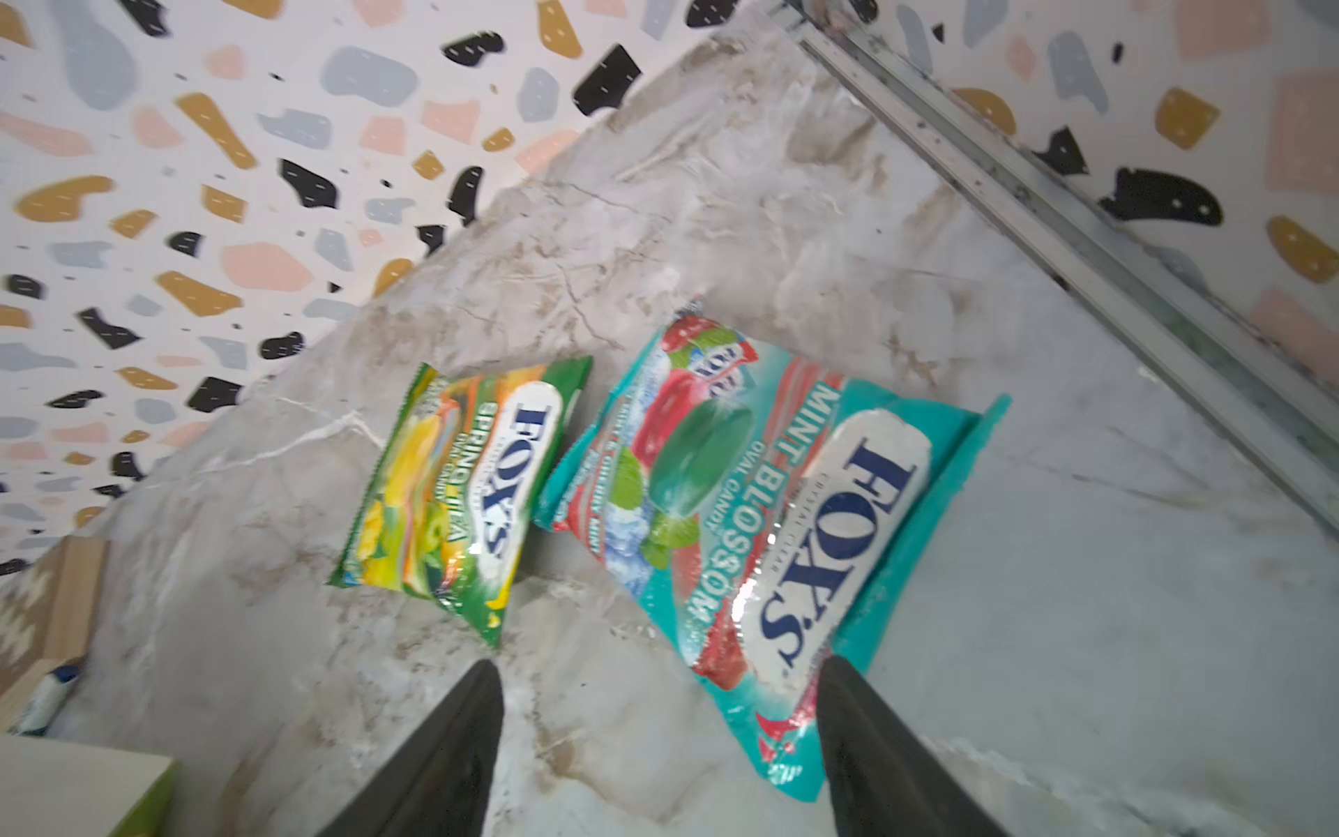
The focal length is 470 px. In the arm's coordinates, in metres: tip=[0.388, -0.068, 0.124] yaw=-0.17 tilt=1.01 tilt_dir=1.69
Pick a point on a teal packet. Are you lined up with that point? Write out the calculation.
Teal packet: pixel (755, 486)
Going straight down, the gripper lands at: (757, 683)
Gap right in the image ≈ 0.008 m
Gap up in the image ≈ 0.058 m
Image right, in the arm's axes = (cos(yaw), sin(yaw)) = (cos(-0.17), sin(-0.17)) = (0.986, -0.169)
Image up, in the arm's axes = (-sin(yaw), cos(yaw)) = (0.169, 0.986)
Move = gap right * image right + gap up * image up = 0.008 * (0.986, -0.169) + 0.058 * (0.169, 0.986) = (0.018, 0.056) m
New position = tip + move = (0.388, -0.068) + (0.018, 0.056) = (0.406, -0.012) m
Length of the move = sqrt(0.018^2 + 0.056^2) = 0.059 m
Lined up (within 0.02 m)? 0.059 >= 0.02, so no
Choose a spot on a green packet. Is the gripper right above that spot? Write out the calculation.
Green packet: pixel (471, 448)
Going straight down, the gripper lands at: (757, 683)
Gap right in the image ≈ -0.139 m
Gap up in the image ≈ 0.100 m
Image right, in the arm's axes = (cos(yaw), sin(yaw)) = (cos(-0.17), sin(-0.17)) = (0.986, -0.169)
Image up, in the arm's axes = (-sin(yaw), cos(yaw)) = (0.169, 0.986)
Move = gap right * image right + gap up * image up = -0.139 * (0.986, -0.169) + 0.100 * (0.169, 0.986) = (-0.120, 0.122) m
New position = tip + move = (0.388, -0.068) + (-0.120, 0.122) = (0.268, 0.054) m
Length of the move = sqrt((-0.120)^2 + 0.122^2) = 0.171 m
Lined up (within 0.02 m)? 0.171 >= 0.02, so no
